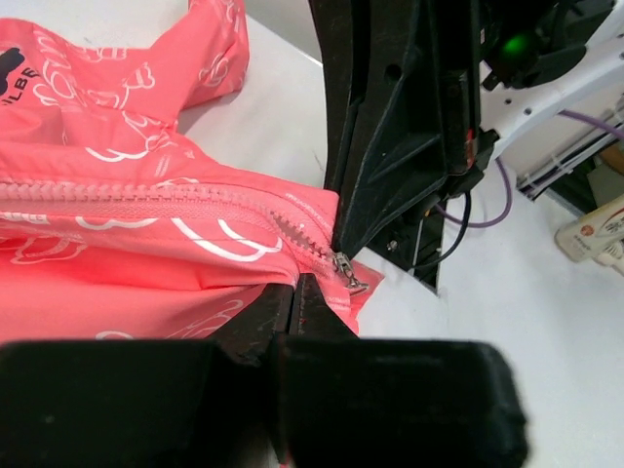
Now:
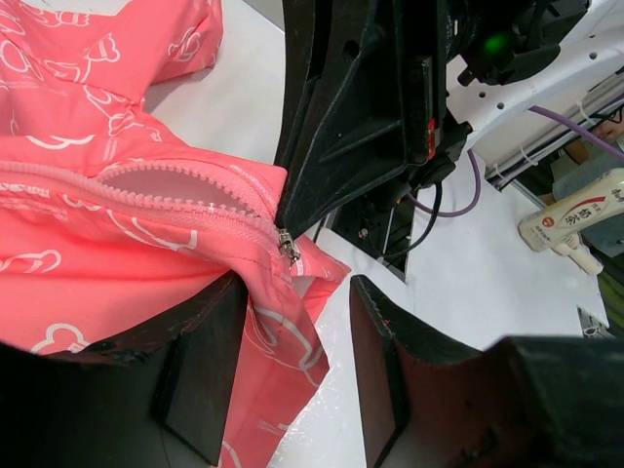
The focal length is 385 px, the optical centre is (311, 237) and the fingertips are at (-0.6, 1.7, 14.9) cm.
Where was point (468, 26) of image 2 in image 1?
[492, 32]
